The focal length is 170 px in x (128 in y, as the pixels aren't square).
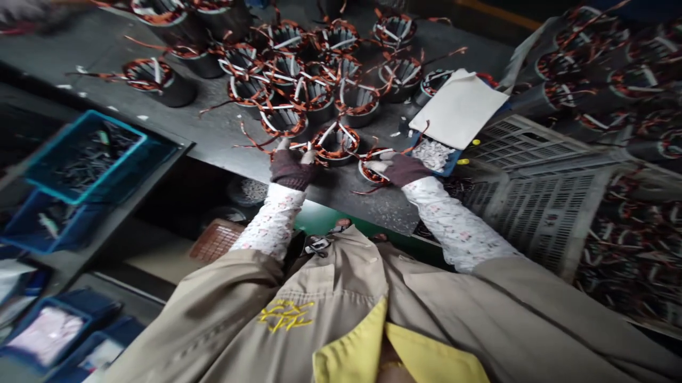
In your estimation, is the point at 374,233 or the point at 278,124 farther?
the point at 374,233

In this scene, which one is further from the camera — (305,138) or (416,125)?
(305,138)

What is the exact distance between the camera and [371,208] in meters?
0.53

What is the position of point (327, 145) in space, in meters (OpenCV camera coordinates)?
(-0.034, -0.195, 0.525)

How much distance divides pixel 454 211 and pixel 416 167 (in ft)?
0.41

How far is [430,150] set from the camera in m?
0.52

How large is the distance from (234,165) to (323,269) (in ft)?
1.62

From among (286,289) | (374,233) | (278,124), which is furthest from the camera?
(374,233)

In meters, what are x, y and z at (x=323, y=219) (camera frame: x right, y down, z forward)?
(-0.126, 0.300, 1.370)

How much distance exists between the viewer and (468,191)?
1070mm

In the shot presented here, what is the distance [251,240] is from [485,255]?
372 millimetres

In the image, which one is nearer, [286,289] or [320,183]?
[286,289]

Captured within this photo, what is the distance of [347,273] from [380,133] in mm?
537

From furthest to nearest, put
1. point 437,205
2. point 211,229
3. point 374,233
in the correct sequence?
point 374,233, point 211,229, point 437,205

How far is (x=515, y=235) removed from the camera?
0.73 meters

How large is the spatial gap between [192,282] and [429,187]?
39.3cm

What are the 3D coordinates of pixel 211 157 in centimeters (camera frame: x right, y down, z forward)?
(-40.2, -14.8, 52.9)

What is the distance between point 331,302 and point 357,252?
160 millimetres

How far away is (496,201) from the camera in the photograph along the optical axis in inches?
34.35

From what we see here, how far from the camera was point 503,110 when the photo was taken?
0.58m

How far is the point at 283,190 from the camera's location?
0.32m

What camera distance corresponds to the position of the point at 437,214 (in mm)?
299

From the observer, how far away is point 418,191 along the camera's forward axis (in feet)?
1.02
